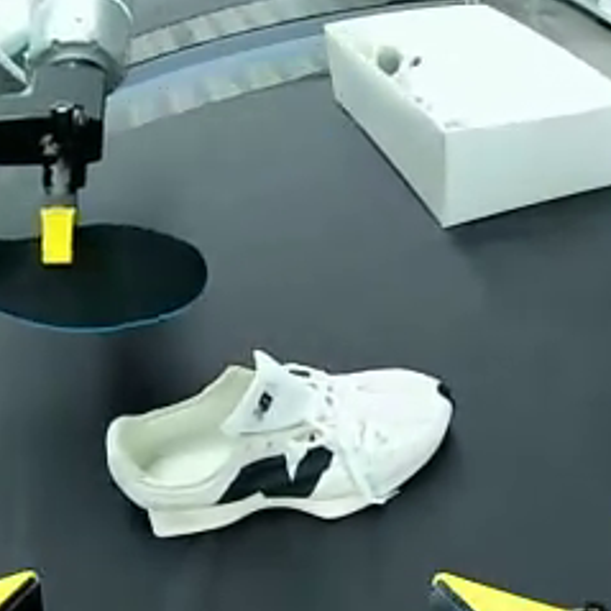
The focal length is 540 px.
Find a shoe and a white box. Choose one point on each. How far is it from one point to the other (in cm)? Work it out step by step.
Shoe: pixel (305, 438), depth ≈ 40.4 cm
White box: pixel (492, 118), depth ≈ 48.7 cm
Gap in the image plane ≈ 40.3 cm
Depth gap = 48.7 − 40.4 = 8.3 cm
Distance = √(gap in the image plane² + depth gap²) = √(40.3² + 8.3²) = 41.1 cm
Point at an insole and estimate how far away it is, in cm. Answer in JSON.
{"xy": [134, 277], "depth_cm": 38.6}
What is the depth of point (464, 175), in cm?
52.8
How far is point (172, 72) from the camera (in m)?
1.12
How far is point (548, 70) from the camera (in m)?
0.55
